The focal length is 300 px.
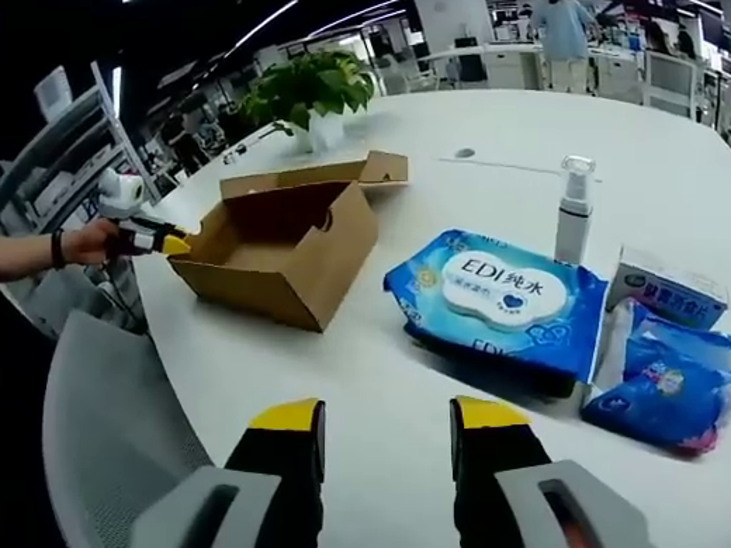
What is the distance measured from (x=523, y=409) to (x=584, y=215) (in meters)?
0.161

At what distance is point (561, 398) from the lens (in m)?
0.170

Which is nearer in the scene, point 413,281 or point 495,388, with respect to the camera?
point 495,388

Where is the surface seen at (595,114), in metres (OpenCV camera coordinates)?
(0.566, -0.404, 0.493)

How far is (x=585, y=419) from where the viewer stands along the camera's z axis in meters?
0.155

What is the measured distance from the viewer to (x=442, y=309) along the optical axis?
0.747 ft

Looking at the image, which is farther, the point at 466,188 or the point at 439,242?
the point at 466,188

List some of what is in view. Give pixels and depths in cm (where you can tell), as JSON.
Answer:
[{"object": "big white table", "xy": [667, 165]}, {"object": "grey chair", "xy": [111, 433]}, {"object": "blue pack", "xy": [505, 297], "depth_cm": 21.0}]

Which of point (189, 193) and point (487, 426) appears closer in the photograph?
point (487, 426)

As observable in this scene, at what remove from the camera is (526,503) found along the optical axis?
0.043 metres

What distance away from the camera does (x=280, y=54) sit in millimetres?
4688

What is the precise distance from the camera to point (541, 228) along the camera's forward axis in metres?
0.305

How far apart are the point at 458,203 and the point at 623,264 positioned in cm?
25.6

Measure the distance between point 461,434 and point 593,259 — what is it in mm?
279

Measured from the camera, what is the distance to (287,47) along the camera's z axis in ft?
15.177

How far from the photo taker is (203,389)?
303mm

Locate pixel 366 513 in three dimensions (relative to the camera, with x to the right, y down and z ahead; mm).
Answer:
(-3, 176, 166)

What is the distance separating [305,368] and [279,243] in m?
0.250
